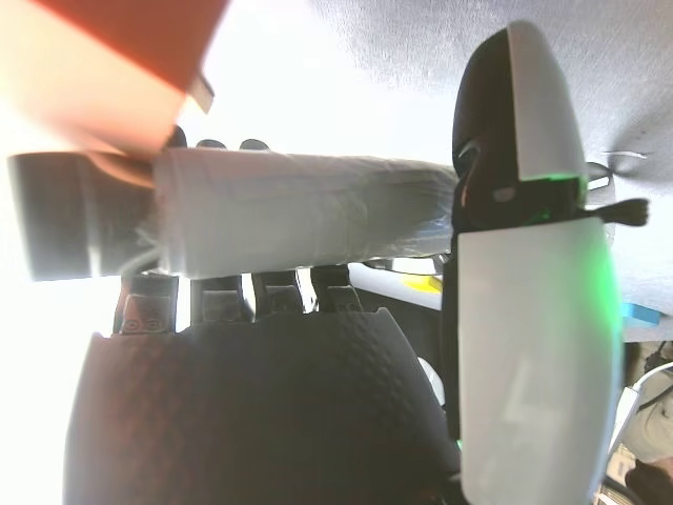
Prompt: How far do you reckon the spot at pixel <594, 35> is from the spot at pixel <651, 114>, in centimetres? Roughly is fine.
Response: It's about 5 centimetres.

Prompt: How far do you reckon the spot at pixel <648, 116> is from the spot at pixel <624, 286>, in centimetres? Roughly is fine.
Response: It's about 25 centimetres.

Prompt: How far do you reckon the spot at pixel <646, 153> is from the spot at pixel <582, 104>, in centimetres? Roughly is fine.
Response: It's about 5 centimetres.

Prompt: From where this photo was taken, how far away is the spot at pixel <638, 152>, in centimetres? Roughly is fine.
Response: Its depth is about 15 centimetres.

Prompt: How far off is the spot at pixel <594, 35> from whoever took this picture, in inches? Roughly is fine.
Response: Estimated at 4 inches.

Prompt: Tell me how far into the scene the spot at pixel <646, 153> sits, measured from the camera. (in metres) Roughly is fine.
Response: Looks like 0.15 metres.

